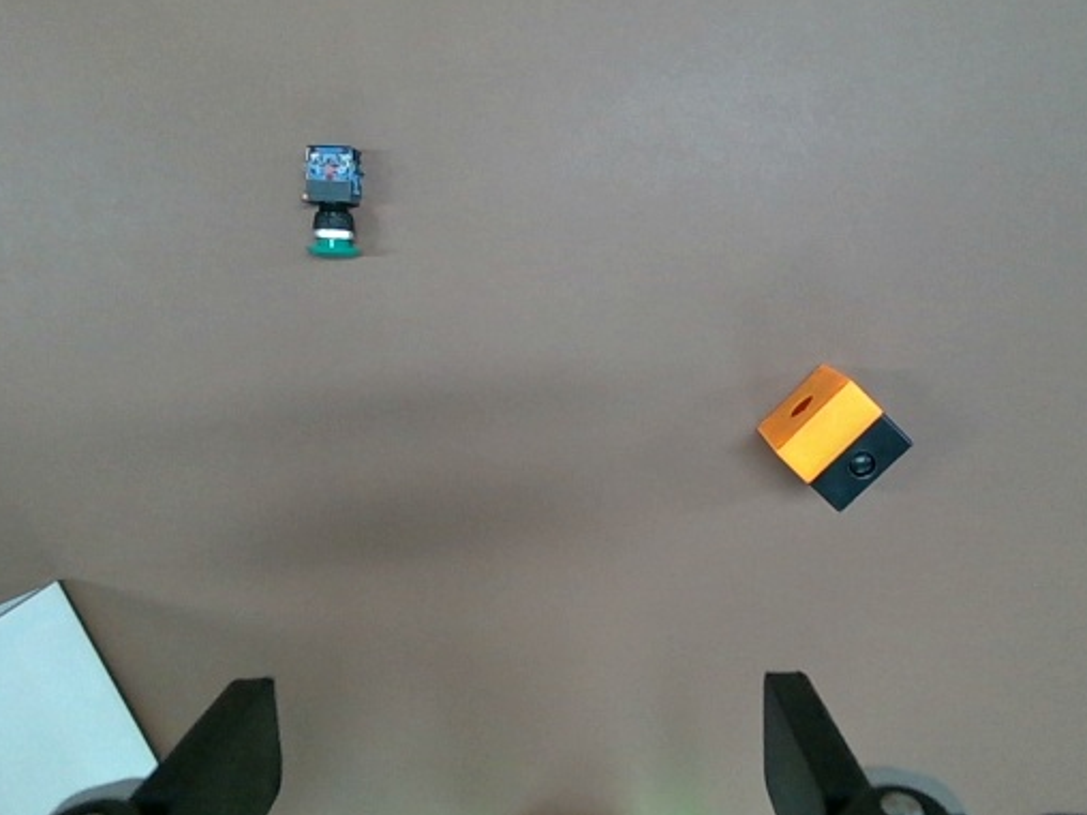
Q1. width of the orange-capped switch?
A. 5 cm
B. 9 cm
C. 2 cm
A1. B

